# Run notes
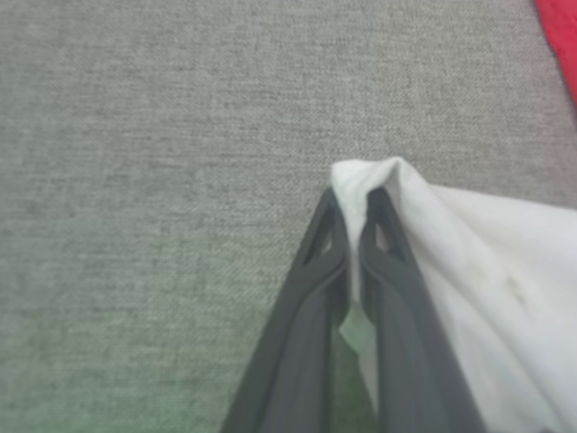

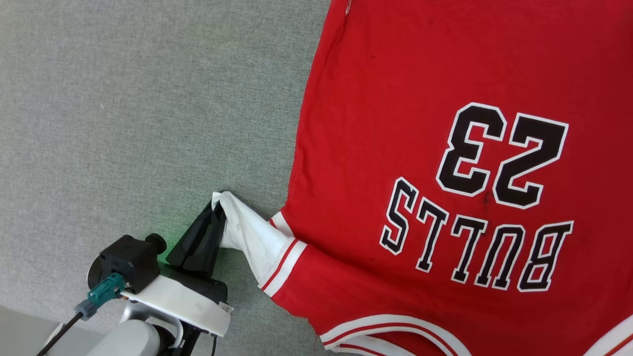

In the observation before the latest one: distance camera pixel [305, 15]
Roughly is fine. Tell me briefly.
126 millimeters or so.
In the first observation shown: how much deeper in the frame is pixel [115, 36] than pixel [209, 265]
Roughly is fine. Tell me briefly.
Around 23 millimeters deeper.
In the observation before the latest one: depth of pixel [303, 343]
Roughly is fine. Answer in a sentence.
It's about 68 millimeters away.
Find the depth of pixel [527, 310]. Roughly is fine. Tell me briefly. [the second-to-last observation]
Roughly 86 millimeters.
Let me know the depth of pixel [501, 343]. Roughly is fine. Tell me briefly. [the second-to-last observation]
86 millimeters.
